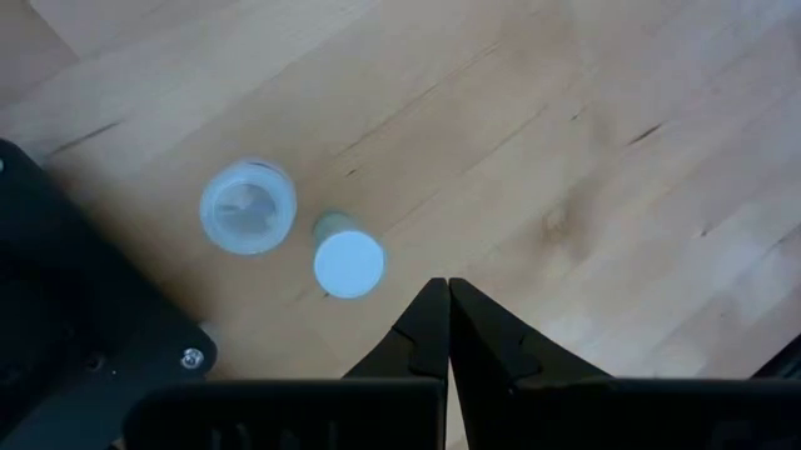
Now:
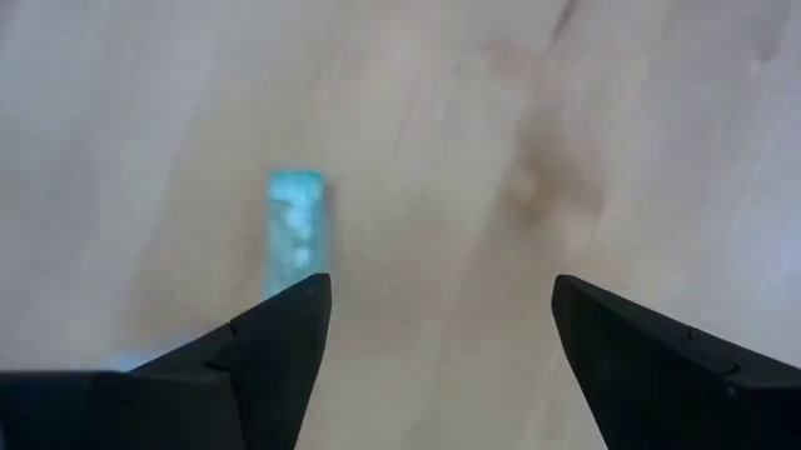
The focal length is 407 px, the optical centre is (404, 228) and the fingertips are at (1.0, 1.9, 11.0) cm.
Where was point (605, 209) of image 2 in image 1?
[582, 262]
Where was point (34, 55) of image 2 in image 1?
out of view
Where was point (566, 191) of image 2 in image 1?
[572, 237]
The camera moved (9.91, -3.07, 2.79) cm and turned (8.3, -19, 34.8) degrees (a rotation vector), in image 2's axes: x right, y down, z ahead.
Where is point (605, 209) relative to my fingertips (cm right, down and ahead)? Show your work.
Same point in image 1: (582, 262)
Lens distortion: small
Corrected for the turn = (582, 262) rotated by (-8.3, 19, -34.8) degrees = (773, 152)
Disparity in x = 773 - 605 = 168 px
Pixels from centre = 773 - 404 = 369 px
Depth = (focal length * move right - pixels from centre * move ahead) / disparity = (407 * 9.91 - 369 * 2.79) / 168 = (4033.37 - 1029.51) / 168 = 3003.86 / 168 = 17.9 cm
Right of the camera = (x - centre x) * depth / focal length = (605 - 404) * 17.9 / 407 = 8.8 cm
Down from the camera = (y - centre y) * depth / focal length = (209 - 228) * 17.9 / 407 = -0.8 cm
From the fingertips = (right, down, depth) - fingertips = (8.8, -0.8, 17.9) - (1.0, 1.9, 11.0) = (7.8, -2.7, 6.9) cm
Between the fingers? no
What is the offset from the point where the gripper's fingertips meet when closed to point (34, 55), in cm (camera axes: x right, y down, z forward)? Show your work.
Same point in image 1: out of view, so can't triangulate
Depth by eye ~ 18.8 cm
Right of the camera ~ -17.3 cm
Down from the camera ~ -8.1 cm
From the fingertips = (right, down, depth) - fingertips = (-17.3, -8.1, 18.8) - (1.0, 1.9, 11.0) = (-18.3, -10.0, 7.8) cm
Between the fingers? no
